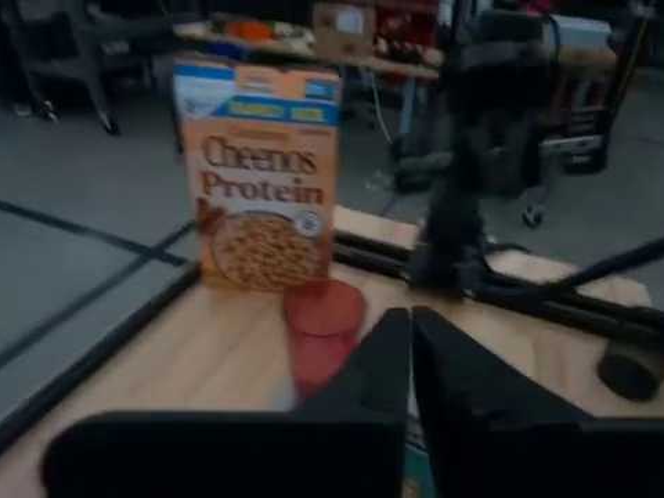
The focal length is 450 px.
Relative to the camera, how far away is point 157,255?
2290 mm

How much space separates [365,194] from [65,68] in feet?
7.91

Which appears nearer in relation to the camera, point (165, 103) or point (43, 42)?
point (43, 42)

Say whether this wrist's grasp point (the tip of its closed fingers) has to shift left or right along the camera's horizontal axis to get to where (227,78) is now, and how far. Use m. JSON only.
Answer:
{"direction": "left", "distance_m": 0.145}

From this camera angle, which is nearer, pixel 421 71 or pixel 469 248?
pixel 469 248

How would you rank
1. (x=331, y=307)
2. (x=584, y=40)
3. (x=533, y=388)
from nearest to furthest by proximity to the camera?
(x=533, y=388) → (x=331, y=307) → (x=584, y=40)

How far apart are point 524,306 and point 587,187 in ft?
9.80

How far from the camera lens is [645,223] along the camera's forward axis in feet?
9.03

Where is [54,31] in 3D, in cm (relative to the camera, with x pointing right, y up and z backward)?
(-200.7, 158.5, -345.0)

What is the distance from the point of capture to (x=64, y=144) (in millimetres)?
3350

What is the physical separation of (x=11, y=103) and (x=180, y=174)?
5.569 feet

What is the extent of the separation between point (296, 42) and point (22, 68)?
2.11m

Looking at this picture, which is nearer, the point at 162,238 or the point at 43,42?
the point at 162,238

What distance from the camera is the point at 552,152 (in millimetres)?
371

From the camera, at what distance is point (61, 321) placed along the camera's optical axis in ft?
6.06

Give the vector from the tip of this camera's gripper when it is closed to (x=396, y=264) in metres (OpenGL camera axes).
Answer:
(0.094, -0.008, -0.678)

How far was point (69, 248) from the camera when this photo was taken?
2.33m

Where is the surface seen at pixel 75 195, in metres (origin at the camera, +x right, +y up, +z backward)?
(-1.489, 0.310, -2.752)

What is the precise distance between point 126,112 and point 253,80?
3.85 metres

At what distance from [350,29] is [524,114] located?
2.54m

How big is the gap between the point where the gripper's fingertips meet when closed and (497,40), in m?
0.39

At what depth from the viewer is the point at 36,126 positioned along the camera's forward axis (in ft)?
11.75

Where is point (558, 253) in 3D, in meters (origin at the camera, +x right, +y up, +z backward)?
(1.271, -0.027, -2.406)

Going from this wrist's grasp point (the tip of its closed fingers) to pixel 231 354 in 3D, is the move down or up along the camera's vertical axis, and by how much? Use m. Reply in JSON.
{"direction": "down", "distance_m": 0.122}

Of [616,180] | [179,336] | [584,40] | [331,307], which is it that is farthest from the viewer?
[616,180]

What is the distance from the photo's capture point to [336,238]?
33.39 inches

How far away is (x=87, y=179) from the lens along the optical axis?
9.637 feet
